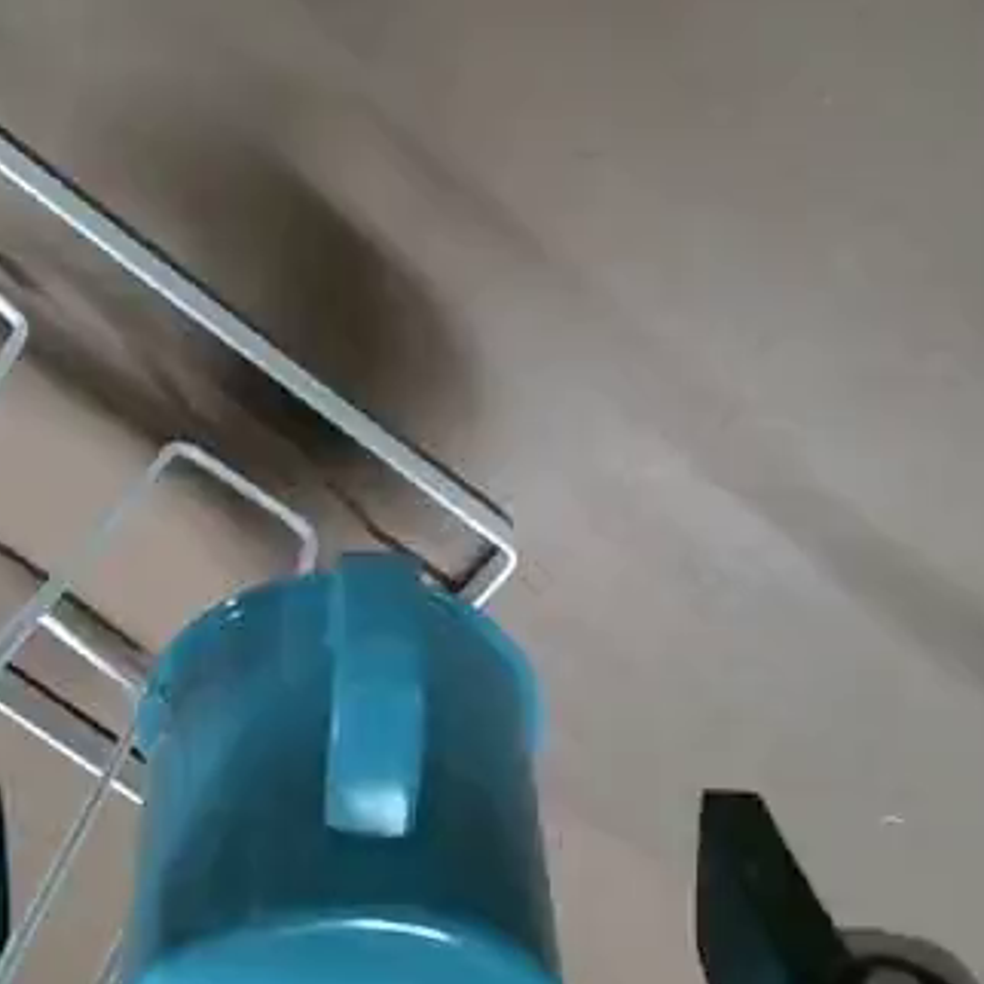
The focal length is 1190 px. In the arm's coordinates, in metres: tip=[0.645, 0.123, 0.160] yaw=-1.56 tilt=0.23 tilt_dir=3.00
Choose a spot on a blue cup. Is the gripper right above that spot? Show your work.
Blue cup: at (343, 869)
Spot straight below the gripper: (363, 776)
Gap right in the picture ≈ -0.002 m
Gap up in the picture ≈ -0.010 m
Picture right, in the arm's axes = (cos(yaw), sin(yaw)) = (cos(-1.56), sin(-1.56)) = (0.011, -1.000)
Picture up, in the arm's axes = (-sin(yaw), cos(yaw)) = (1.000, 0.011)
Move = gap right × picture right + gap up × picture up = -0.002 × (0.011, -1.000) + (-0.010) × (1.000, 0.011) = (-0.010, 0.002) m
Goal = tip + move = (0.645, 0.123) + (-0.010, 0.002) = (0.635, 0.125) m
Length of the move = √((-0.010)² + 0.002²) = 0.010 m
Lined up (within 0.02 m)? 0.010 < 0.02, so yes
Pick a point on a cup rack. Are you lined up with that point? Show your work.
Cup rack: at (148, 267)
Spot straight below the gripper: (363, 776)
Gap right in the picture ≈ -0.070 m
Gap up in the picture ≈ 0.036 m
Picture right, in the arm's axes = (cos(yaw), sin(yaw)) = (cos(-1.56), sin(-1.56)) = (0.011, -1.000)
Picture up, in the arm's axes = (-sin(yaw), cos(yaw)) = (1.000, 0.011)
Move = gap right × picture right + gap up × picture up = -0.070 × (0.011, -1.000) + 0.036 × (1.000, 0.011) = (0.035, 0.070) m
Goal = tip + move = (0.645, 0.123) + (0.035, 0.070) = (0.680, 0.193) m
Length of the move = √(0.035² + 0.070²) = 0.078 m
Lined up (within 0.02 m)? 0.078 ≥ 0.02, so no
